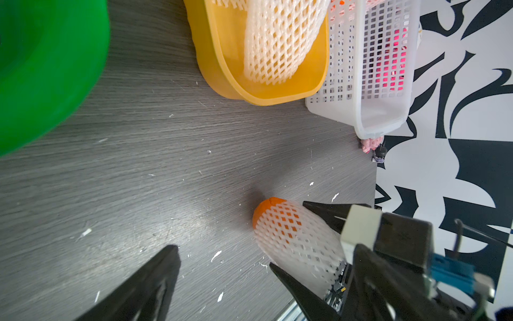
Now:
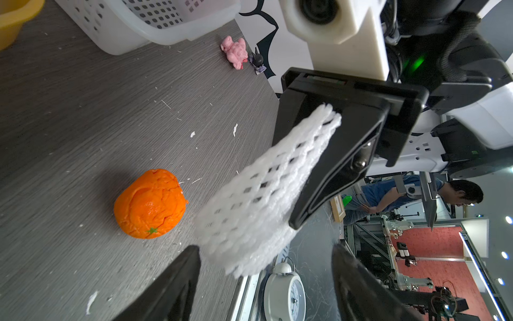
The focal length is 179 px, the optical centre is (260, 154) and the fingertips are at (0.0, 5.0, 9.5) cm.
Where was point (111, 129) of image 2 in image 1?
[282, 154]
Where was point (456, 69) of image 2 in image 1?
out of view
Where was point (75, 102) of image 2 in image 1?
[278, 130]
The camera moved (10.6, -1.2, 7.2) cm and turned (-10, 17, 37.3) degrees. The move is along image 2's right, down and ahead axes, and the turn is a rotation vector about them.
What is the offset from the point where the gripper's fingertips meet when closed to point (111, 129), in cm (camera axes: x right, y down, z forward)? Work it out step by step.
Same point in image 1: (282, 154)
Lens distortion: small
Corrected for the turn = (282, 154) rotated by (10, -17, -37.3) degrees = (217, 128)
Disparity in x = 217 - 111 = 106 px
Pixels from centre = 217 - 260 = -43 px
Depth = (focal length * move right - pixels from centre * move ahead) / disparity = (179 * 10.6 - (-43) * 7.2) / 106 = (1897.4 - (-309.6)) / 106 = 2207 / 106 = 20.8 cm
Right of the camera = (x - centre x) * depth / focal length = (111 - 260) * 20.8 / 179 = -17.3 cm
Down from the camera = (y - centre y) * depth / focal length = (129 - 154) * 20.8 / 179 = -2.9 cm
From the fingertips = (right, down, depth) - fingertips = (-17.3, -2.9, 20.8) - (0.0, 5.0, 9.5) = (-17.3, -7.9, 11.3) cm
If I closed now, would that point be between the fingertips? no
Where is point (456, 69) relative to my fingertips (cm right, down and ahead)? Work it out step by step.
Same point in image 1: out of view, so can't triangulate
Estimated depth: about 14.7 cm
Right of the camera: about 16.1 cm
Down from the camera: about -6.5 cm
From the fingertips = (right, down, depth) - fingertips = (16.1, -6.5, 14.7) - (0.0, 5.0, 9.5) = (16.1, -11.5, 5.2) cm
If I closed now, would that point be between the fingertips? no
